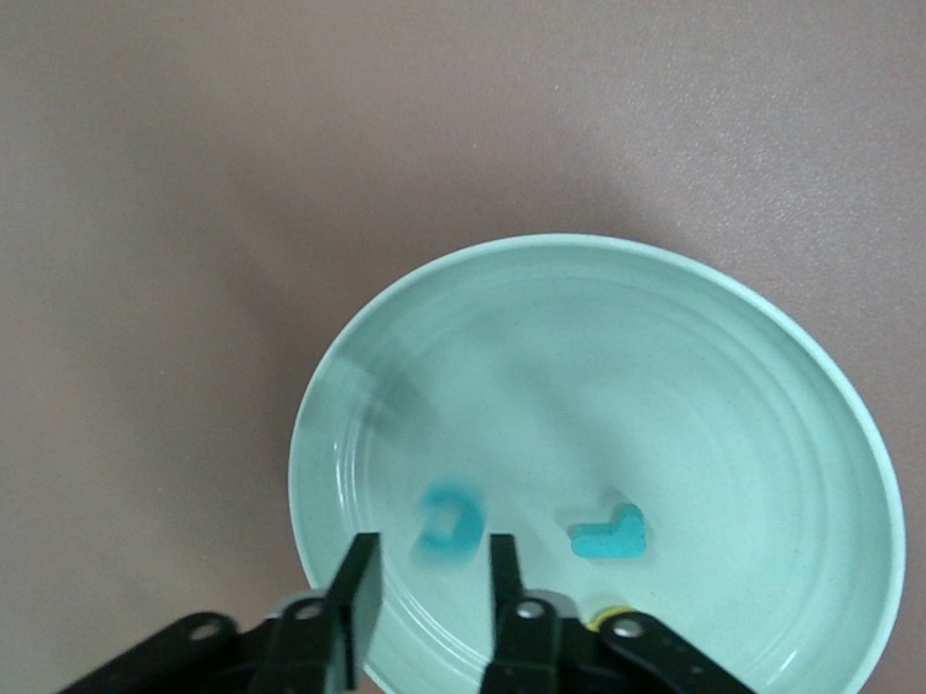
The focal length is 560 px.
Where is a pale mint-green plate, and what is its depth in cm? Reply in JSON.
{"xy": [570, 376], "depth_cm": 19.4}
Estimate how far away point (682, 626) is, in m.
0.202
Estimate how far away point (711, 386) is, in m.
0.182
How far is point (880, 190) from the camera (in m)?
0.161
